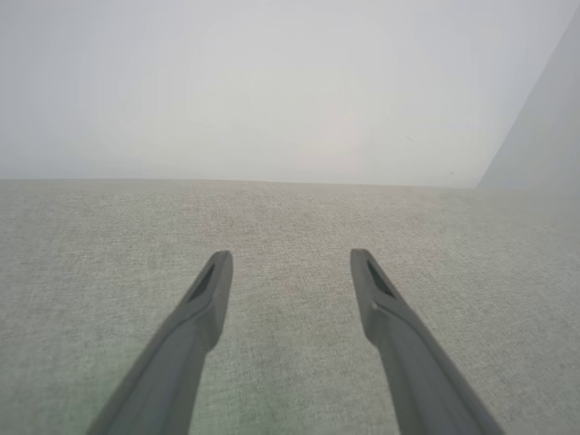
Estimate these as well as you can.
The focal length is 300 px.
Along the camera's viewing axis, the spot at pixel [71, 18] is 0.32 m out.
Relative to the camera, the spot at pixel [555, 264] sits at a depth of 0.25 m.
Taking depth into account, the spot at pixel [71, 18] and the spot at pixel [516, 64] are 0.72 m apart.
